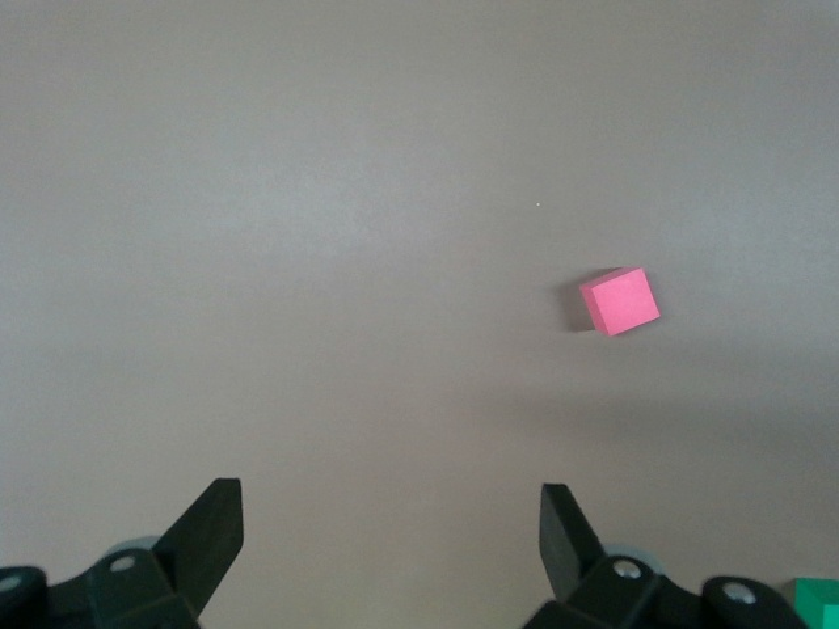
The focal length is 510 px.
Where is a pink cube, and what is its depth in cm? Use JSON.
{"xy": [619, 298], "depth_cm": 56.1}
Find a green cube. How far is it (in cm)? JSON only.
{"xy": [817, 595], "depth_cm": 61.5}
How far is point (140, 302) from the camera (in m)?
0.68
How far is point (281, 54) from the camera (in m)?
0.62
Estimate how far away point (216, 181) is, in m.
0.65
